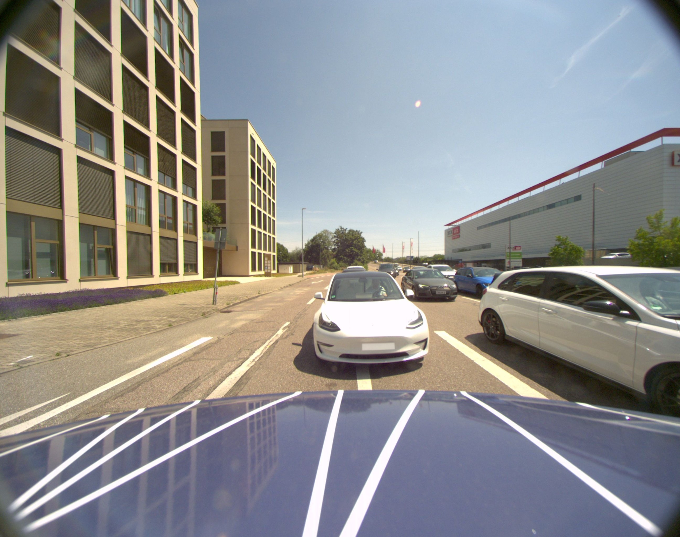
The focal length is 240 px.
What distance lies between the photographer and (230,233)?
35.1 meters

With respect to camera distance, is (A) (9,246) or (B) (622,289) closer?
(B) (622,289)

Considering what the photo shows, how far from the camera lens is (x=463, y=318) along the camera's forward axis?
23.7 feet

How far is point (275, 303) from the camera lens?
11.9m

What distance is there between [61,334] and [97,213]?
10883 millimetres

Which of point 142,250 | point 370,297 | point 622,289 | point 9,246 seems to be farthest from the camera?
point 142,250

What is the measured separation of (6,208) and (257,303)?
35.4 feet

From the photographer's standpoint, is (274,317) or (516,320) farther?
(274,317)

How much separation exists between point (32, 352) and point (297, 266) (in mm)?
55870

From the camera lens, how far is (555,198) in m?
77.0

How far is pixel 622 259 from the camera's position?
4149cm

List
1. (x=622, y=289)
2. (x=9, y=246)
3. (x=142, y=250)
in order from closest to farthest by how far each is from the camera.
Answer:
(x=622, y=289)
(x=9, y=246)
(x=142, y=250)

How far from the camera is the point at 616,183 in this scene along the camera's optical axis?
5901 centimetres

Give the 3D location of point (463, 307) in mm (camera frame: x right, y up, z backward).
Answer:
(4679, -1402, -9109)

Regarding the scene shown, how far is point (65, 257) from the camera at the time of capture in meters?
12.0

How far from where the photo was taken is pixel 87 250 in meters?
13.5

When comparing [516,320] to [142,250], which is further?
[142,250]

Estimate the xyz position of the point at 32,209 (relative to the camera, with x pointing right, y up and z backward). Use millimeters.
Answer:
(-13899, 2798, -10754)

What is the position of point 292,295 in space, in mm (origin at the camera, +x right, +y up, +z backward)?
(-3053, -1540, -14923)

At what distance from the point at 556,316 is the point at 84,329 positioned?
1117cm

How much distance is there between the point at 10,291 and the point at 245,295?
9.27 metres

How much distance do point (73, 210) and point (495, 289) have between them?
1879 cm

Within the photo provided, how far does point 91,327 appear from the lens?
724 centimetres
